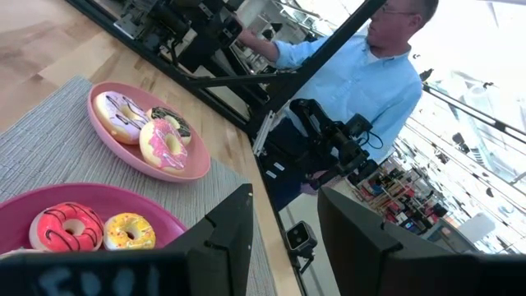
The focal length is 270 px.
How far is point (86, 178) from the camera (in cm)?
28.1
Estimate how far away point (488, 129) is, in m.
3.308
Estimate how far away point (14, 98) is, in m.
0.286
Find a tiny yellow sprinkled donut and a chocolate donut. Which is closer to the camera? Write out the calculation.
Tiny yellow sprinkled donut: pixel (128, 230), depth: about 25.3 cm
Chocolate donut: pixel (156, 111), depth: about 44.5 cm
Comparison: 25.3 < 44.5
Closer: tiny yellow sprinkled donut
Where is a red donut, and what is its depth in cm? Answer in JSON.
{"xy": [66, 229], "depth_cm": 21.1}
